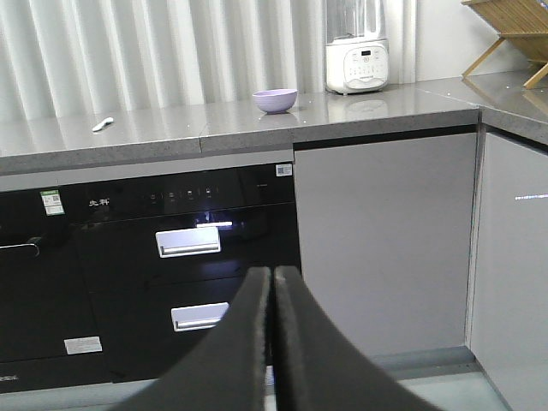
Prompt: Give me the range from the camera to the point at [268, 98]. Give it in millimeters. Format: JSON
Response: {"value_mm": 1210}

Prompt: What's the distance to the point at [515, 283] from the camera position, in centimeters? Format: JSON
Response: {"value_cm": 98.3}

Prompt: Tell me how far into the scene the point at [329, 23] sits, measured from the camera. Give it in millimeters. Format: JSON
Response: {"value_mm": 1531}

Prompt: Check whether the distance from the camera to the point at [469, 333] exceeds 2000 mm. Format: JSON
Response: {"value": false}

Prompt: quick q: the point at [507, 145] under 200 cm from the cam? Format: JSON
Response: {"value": true}

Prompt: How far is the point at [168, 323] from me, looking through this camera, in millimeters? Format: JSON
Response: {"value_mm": 1240}

